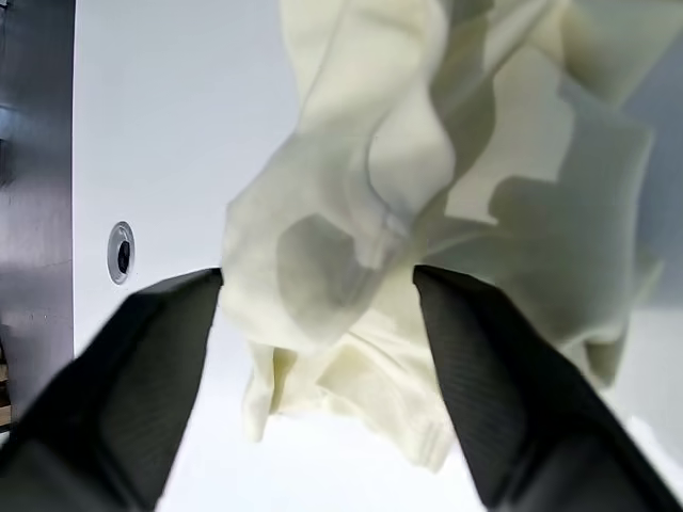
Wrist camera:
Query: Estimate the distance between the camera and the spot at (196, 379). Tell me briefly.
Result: Maybe 8.4 cm.
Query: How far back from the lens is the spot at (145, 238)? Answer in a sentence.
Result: It's about 29.8 cm away.
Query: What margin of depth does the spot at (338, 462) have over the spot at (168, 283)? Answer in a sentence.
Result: The spot at (338, 462) is farther by 7.4 cm.
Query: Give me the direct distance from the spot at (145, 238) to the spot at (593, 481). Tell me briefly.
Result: About 33.8 cm apart.
